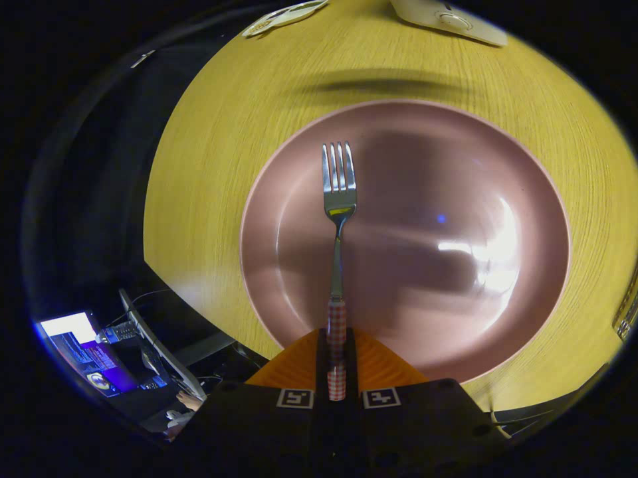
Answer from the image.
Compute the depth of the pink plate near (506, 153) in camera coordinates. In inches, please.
Roughly 3.1 in.
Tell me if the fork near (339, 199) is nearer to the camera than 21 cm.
Yes.
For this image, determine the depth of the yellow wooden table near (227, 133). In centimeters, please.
Roughly 20.4 cm.
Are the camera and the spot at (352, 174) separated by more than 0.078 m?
Yes.
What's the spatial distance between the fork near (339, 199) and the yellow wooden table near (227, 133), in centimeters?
Roughly 17.5 cm.
